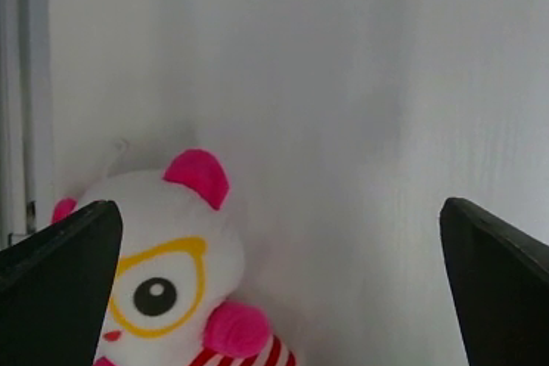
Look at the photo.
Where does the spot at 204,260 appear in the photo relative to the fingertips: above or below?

Below.

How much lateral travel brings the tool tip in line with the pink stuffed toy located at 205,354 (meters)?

Left by 0.038 meters.

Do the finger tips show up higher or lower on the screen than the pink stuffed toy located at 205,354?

Higher.

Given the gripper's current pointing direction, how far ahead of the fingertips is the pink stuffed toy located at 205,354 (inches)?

1.2 inches.

